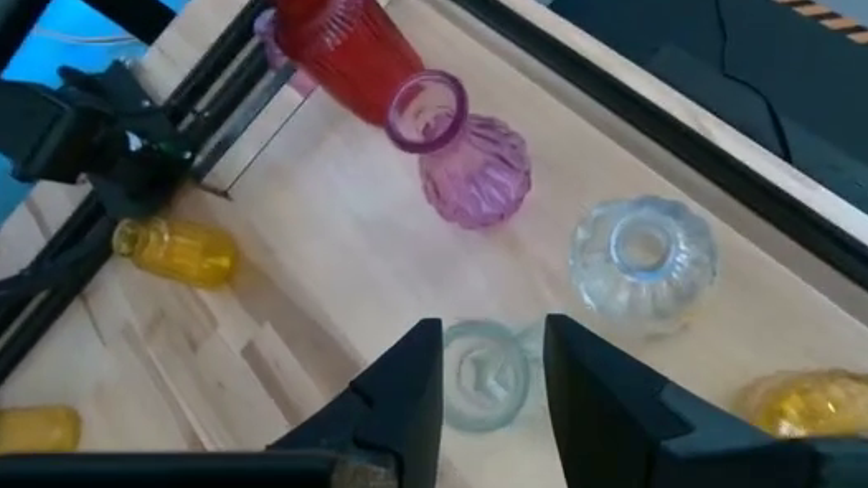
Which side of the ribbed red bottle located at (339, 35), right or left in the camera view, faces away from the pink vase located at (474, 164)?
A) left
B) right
A
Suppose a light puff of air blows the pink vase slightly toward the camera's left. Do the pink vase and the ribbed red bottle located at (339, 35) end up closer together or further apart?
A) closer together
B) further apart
A
